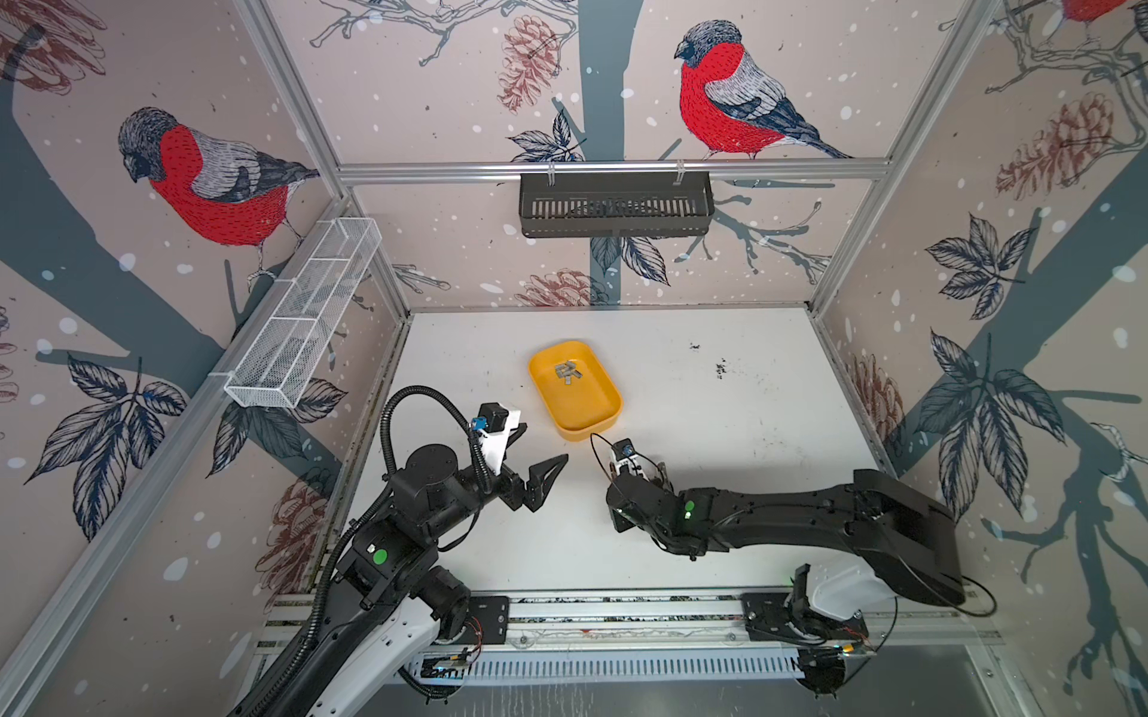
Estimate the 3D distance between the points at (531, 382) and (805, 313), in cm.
79.6
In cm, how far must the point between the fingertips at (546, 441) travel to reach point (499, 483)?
10.8
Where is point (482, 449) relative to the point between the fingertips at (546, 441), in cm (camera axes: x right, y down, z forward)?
-7.3, -1.4, -10.3
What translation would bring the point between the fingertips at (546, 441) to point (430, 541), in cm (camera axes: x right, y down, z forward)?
-12.1, 8.0, -16.1
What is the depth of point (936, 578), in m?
0.42
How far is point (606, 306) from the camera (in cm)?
127.5
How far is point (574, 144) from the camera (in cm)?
93.8
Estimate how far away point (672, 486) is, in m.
0.89
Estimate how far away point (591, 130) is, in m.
0.92
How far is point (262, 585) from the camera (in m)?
0.75
